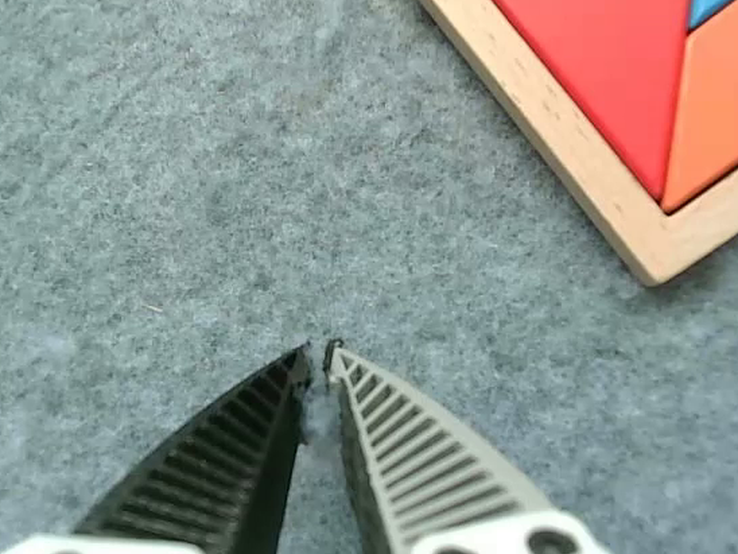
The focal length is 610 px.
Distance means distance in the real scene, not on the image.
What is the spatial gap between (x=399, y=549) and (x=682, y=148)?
9.4 centimetres

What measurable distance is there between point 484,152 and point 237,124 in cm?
5.7

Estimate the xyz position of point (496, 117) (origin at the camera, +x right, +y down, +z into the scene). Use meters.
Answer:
(0.028, -0.035, 0.134)

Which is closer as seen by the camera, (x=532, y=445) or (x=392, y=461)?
(x=392, y=461)

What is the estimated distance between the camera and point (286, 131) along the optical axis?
0.14 meters

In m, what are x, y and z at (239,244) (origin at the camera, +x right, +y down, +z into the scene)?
(-0.030, -0.007, 0.140)

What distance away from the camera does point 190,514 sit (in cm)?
8.3

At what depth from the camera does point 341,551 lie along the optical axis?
133mm

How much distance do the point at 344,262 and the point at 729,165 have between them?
7.9 cm

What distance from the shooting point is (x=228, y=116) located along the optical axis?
0.14 meters

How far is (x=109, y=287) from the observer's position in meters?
0.14

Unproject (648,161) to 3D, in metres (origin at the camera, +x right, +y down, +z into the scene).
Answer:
(0.055, -0.023, 0.122)

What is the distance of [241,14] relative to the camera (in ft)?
0.47

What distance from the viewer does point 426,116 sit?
0.14 m

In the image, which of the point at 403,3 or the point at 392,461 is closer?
the point at 392,461

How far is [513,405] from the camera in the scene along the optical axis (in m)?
0.13

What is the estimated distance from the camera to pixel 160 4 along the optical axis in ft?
0.48

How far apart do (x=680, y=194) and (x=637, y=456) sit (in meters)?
0.05

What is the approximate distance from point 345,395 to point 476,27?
0.08m

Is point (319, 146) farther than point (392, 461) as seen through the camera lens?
Yes

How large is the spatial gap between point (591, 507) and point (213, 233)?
3.95 inches
